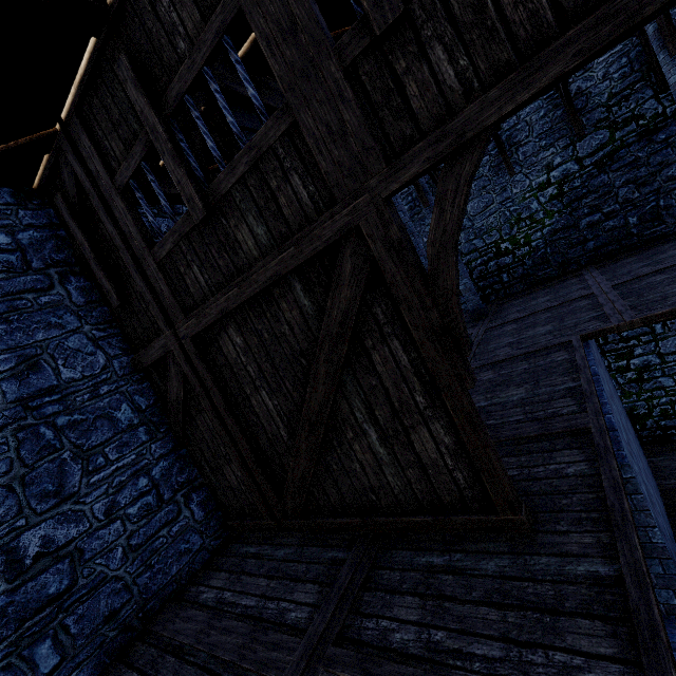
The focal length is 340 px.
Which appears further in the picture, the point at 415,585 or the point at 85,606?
the point at 85,606

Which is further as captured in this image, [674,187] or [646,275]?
[674,187]

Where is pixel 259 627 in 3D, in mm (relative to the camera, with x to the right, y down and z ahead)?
(-756, 2786, 3248)

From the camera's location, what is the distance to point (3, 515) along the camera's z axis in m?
3.63

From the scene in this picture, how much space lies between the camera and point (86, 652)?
3754 millimetres

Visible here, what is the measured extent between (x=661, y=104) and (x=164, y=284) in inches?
548

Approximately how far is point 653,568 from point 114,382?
6796 millimetres

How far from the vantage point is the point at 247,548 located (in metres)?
4.74

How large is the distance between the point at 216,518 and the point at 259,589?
1.78m

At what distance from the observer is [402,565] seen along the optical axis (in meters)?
3.20

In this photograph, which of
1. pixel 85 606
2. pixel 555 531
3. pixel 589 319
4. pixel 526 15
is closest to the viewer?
pixel 526 15

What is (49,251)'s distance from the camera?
4.77 m

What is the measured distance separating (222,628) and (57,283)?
480 cm

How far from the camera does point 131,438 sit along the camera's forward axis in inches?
188

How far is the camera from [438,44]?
2.06 meters

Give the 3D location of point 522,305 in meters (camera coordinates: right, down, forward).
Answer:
(5.69, -0.99, 10.43)

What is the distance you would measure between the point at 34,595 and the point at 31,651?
0.50 meters

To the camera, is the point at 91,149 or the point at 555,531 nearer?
the point at 555,531

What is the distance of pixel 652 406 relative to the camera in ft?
39.2

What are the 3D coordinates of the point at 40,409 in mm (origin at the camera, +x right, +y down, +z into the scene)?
(-3642, 873, 4141)

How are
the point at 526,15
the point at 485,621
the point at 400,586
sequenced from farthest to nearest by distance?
the point at 400,586 → the point at 485,621 → the point at 526,15

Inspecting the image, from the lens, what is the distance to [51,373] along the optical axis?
4.34m

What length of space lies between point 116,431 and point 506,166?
1318 cm
